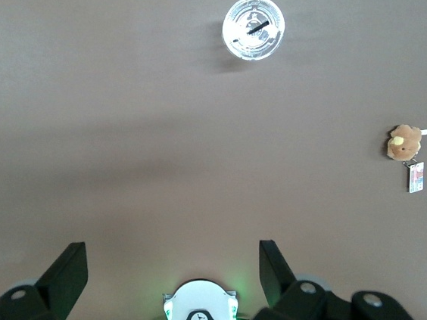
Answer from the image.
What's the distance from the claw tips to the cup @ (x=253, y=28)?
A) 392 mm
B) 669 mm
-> A)
